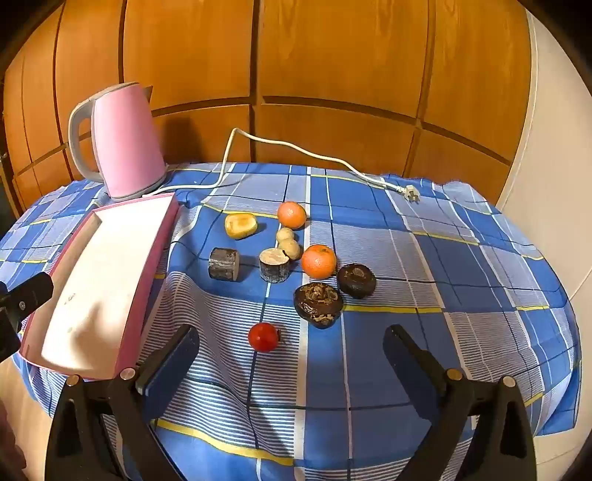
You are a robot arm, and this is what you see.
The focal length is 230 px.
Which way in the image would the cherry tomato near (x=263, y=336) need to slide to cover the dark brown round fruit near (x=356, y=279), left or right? Right.
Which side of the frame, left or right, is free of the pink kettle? Right.
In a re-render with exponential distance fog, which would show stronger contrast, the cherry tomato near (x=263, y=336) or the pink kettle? The cherry tomato.
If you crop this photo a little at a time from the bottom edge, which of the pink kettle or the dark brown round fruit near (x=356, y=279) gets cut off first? The dark brown round fruit.
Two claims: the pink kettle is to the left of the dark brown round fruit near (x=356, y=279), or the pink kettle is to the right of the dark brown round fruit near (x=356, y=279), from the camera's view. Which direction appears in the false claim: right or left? Right.
